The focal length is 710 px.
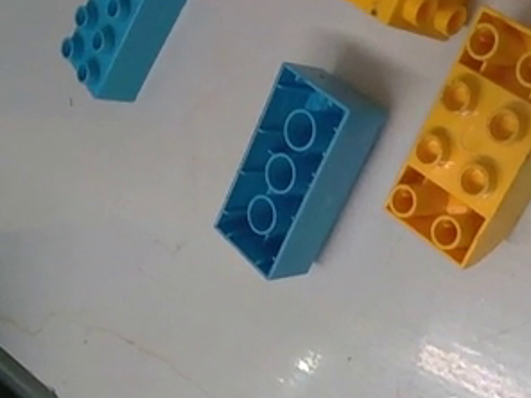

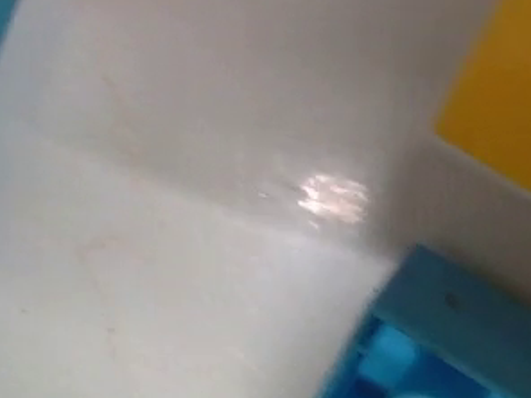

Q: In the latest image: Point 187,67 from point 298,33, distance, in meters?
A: 0.022 meters.
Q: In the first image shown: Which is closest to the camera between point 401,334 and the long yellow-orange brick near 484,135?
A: The long yellow-orange brick near 484,135.
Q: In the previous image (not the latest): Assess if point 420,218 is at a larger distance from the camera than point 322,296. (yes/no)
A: No.
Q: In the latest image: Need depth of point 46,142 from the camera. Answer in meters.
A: 0.140 meters.
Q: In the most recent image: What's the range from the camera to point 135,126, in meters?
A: 0.128 meters.
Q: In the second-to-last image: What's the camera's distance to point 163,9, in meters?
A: 0.290 meters.
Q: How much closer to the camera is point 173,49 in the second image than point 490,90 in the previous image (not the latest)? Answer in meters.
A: 0.061 meters.
